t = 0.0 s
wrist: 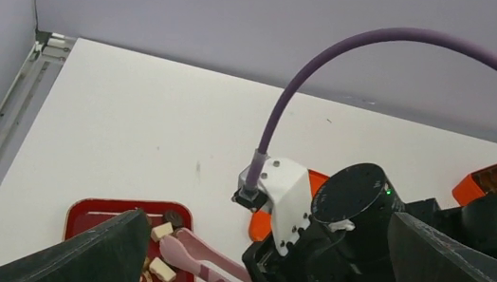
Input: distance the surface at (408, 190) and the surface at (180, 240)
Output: 532mm
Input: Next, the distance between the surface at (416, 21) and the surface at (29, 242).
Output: 774mm
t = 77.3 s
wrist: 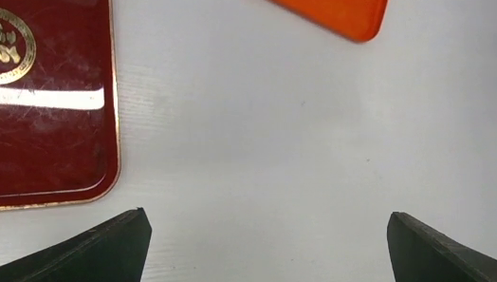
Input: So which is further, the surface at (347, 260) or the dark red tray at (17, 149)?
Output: The surface at (347, 260)
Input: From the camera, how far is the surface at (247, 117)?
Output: 391mm
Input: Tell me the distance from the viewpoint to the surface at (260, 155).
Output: 394mm
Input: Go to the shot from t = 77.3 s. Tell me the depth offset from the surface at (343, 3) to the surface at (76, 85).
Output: -88mm
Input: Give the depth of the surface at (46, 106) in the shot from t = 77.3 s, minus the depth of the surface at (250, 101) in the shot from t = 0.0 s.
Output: -529mm
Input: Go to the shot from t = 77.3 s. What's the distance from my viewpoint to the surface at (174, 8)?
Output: 370mm
